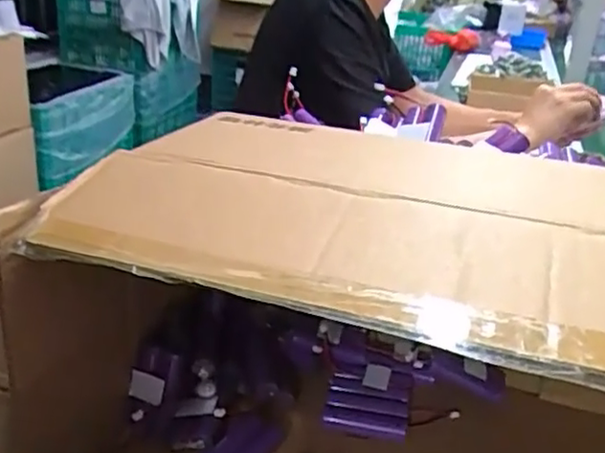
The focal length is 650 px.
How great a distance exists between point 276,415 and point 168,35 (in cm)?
235.0

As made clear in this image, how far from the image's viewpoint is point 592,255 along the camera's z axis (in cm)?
33.0

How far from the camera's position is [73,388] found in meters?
0.43

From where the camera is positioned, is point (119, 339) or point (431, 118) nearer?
point (119, 339)

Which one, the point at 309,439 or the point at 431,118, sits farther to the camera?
the point at 431,118

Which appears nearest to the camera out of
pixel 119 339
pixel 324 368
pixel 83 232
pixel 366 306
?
pixel 366 306

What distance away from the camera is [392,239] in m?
0.34

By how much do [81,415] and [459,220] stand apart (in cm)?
29.1

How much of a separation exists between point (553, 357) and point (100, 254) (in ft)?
0.72

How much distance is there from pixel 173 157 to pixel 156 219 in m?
0.08

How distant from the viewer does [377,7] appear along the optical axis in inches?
48.30

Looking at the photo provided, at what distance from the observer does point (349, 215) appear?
1.175 ft

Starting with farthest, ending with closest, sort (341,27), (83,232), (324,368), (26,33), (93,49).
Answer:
(93,49) > (26,33) > (341,27) > (324,368) > (83,232)

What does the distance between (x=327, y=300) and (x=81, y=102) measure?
224.9 cm

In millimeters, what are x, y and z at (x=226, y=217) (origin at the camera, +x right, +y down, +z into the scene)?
(-41, -5, 349)

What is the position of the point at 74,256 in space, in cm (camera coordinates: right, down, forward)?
(-11.5, 1.5, 32.8)

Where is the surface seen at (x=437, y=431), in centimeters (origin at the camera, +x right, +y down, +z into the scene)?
(10.6, 16.1, 50.7)

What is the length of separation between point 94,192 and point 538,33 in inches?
104.17

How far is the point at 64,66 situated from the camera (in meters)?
2.72

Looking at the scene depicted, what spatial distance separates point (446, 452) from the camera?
0.48m

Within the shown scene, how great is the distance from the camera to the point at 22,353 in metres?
0.38

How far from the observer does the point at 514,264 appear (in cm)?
32.3

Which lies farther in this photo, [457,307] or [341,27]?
[341,27]
